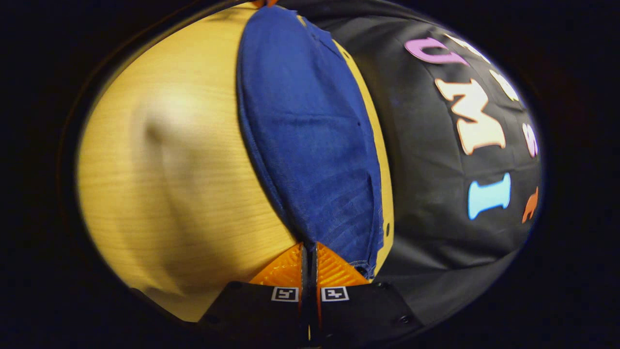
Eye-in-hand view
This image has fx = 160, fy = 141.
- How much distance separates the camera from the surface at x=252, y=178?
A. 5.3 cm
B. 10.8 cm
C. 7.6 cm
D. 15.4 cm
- B
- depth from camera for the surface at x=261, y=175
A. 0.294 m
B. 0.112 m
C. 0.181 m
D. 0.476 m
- B
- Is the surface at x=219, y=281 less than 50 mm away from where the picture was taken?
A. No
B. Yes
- A
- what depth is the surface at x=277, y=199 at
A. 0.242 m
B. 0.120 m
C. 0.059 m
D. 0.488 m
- B
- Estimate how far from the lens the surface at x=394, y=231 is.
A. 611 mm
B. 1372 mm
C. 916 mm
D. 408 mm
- A
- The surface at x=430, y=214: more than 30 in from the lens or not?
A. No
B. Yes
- A
